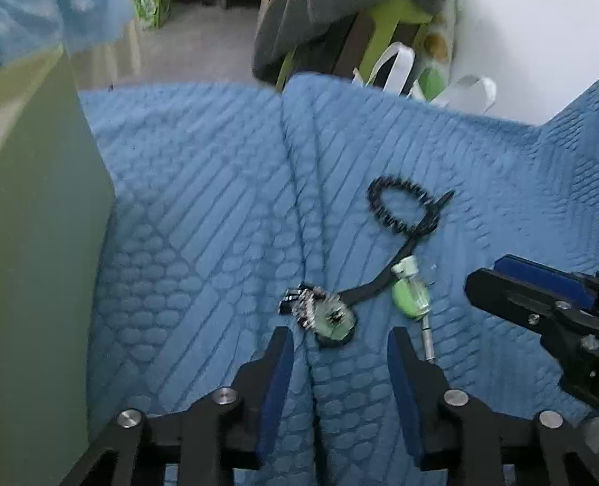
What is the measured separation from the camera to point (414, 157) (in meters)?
0.26

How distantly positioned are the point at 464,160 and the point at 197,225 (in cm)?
25.1

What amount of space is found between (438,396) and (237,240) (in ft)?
0.46

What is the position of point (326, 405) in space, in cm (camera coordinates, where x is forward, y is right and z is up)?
(14.7, 1.2, -8.1)

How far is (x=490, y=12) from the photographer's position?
20.20 inches

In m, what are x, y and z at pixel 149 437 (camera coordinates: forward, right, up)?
(0.065, -0.040, -0.048)

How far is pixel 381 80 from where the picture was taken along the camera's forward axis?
43.1 cm

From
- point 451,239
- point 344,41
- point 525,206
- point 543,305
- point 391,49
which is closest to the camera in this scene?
point 543,305

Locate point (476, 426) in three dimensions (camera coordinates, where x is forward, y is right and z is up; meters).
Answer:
(0.059, 0.040, -0.043)

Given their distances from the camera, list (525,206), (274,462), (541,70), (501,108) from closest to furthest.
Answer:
1. (274,462)
2. (525,206)
3. (541,70)
4. (501,108)

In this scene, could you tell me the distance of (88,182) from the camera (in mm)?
144

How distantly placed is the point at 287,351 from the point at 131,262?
11.6 centimetres

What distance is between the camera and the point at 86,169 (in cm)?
14.0

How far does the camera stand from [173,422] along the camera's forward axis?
7.1 centimetres

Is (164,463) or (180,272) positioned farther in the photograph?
(180,272)

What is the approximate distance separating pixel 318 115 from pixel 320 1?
0.45m

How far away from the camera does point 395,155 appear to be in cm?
25.4

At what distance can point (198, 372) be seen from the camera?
149 millimetres

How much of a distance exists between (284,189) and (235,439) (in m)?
0.16

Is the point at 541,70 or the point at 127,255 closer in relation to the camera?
the point at 127,255

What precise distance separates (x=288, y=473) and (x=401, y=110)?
0.31 m

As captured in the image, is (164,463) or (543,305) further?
(543,305)

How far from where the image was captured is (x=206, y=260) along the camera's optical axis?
17.9cm
